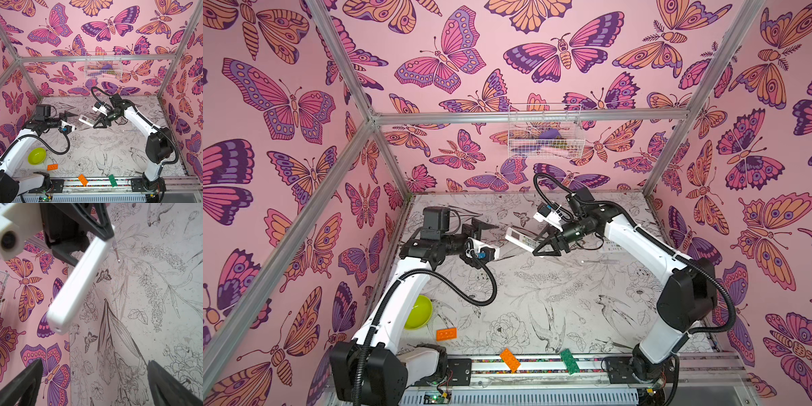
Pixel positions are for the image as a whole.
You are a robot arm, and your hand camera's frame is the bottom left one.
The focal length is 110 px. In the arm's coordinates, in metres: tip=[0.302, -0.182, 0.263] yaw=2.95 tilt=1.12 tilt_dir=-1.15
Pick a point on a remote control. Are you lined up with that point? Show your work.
Remote control: at (78, 285)
Going straight down, the gripper lands at: (182, 355)
Gap right in the image ≈ 0.011 m, after correcting for the viewing angle (in raw pixels, the point is left of the landing spot)
Gap up in the image ≈ 0.057 m
Image right, in the arm's axes = (cos(yaw), sin(yaw)) = (cos(2.95), sin(2.95)) = (-0.982, 0.190)
Image up, in the arm's axes = (-sin(yaw), cos(yaw)) = (-0.190, -0.982)
Move = gap right × image right + gap up × image up = 0.011 × (-0.982, 0.190) + 0.057 × (-0.190, -0.982) = (-0.022, -0.054) m
Goal = tip + move = (0.302, -0.182) + (-0.022, -0.054) = (0.280, -0.236) m
Length of the move = √((-0.022)² + (-0.054)²) = 0.058 m
Lined up (within 0.02 m)? 0.058 ≥ 0.02, so no
